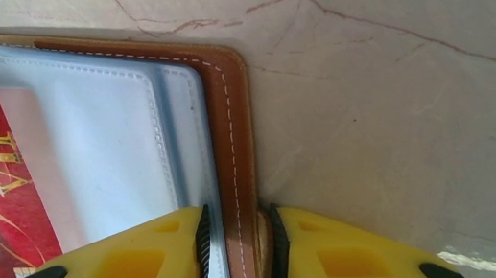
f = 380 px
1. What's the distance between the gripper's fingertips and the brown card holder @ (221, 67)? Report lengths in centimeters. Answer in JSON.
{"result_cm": 4.2}
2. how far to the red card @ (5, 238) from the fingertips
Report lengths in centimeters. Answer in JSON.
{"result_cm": 8.5}
